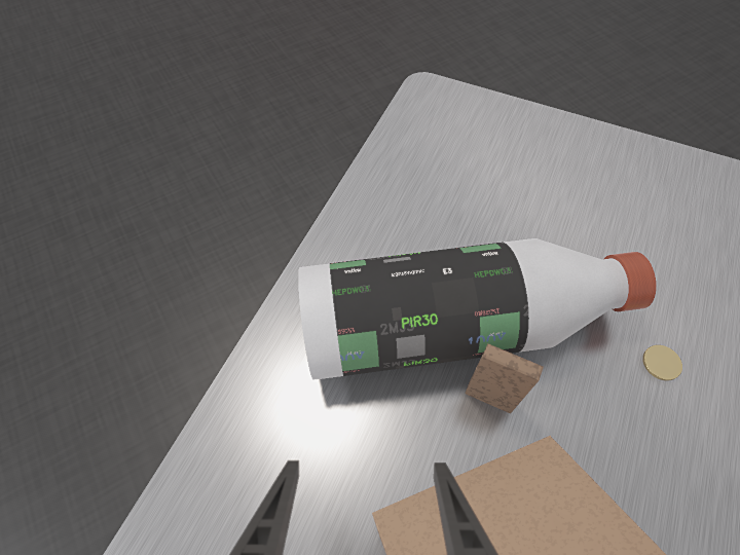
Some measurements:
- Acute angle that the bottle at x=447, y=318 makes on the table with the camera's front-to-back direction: 84°
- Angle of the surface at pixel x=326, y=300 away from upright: 83°
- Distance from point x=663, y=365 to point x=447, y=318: 12.9 centimetres
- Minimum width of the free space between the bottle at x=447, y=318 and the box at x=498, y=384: 0.5 centimetres
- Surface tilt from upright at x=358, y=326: 56°
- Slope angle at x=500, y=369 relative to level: 89°
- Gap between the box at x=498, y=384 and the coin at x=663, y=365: 7.4 centimetres
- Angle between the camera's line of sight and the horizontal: 60°
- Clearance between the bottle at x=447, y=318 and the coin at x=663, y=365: 2.5 centimetres
